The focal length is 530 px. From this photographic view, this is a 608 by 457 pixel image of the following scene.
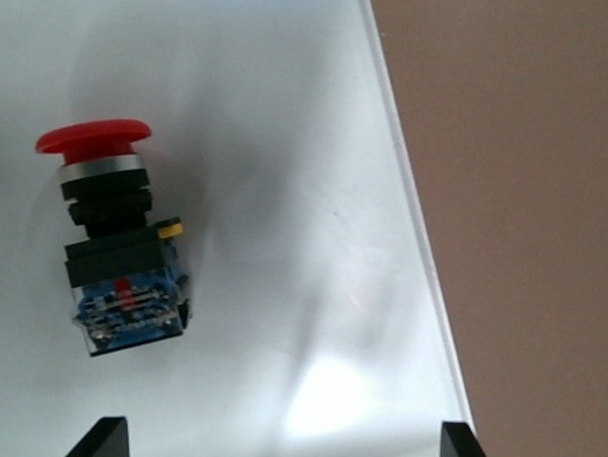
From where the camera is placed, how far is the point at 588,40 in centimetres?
34.1

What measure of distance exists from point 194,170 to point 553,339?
0.919ft

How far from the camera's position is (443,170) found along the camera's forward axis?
12.40 inches

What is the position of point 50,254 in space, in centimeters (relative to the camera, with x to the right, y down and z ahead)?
(-10.0, 1.0, 21.3)

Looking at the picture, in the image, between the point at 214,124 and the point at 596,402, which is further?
the point at 596,402

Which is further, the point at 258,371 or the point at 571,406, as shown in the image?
the point at 571,406

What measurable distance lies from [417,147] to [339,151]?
97 millimetres

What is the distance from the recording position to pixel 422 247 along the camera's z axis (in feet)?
0.728

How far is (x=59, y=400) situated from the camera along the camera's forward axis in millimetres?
212

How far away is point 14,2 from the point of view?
21.3cm

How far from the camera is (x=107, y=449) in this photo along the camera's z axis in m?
0.136

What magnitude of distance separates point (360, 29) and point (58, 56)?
12.1cm

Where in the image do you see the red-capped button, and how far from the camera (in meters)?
[109, 232], 0.185 meters

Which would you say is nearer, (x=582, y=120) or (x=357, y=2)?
(x=357, y=2)

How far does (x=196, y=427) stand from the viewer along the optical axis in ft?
0.706

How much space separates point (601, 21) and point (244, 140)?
272 millimetres

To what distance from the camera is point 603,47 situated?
0.342 meters

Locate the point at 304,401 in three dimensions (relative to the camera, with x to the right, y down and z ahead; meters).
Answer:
(0.000, 0.072, 0.218)
